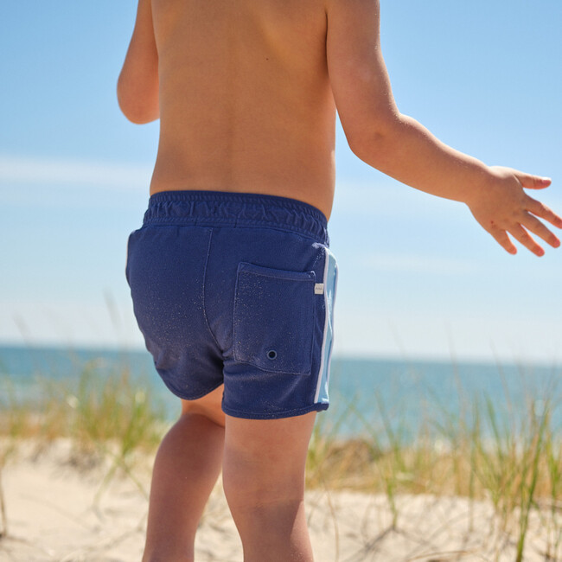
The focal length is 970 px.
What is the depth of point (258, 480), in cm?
98.0
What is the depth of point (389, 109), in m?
1.00
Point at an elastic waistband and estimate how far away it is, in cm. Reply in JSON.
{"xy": [236, 212], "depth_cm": 99.7}
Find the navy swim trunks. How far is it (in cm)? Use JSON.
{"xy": [237, 298], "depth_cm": 97.2}
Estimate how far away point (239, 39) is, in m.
1.03
